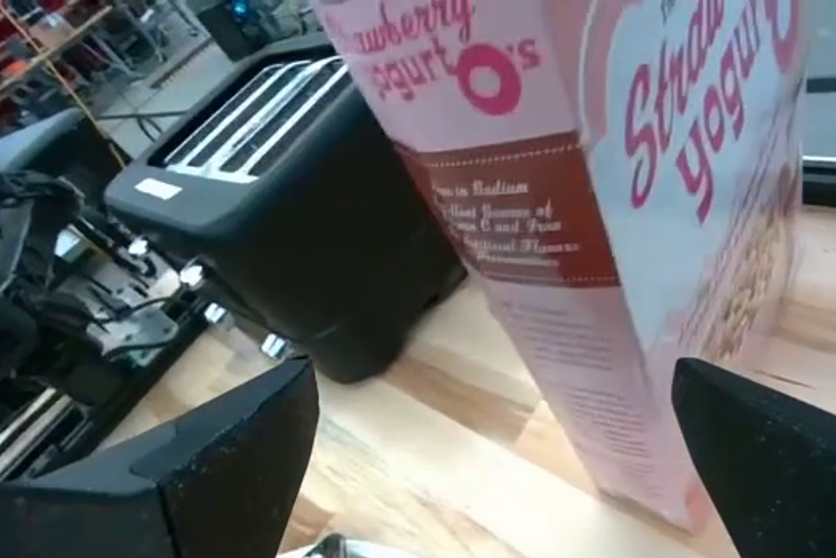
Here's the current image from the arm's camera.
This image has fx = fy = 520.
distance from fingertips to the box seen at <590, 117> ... 5.4 centimeters
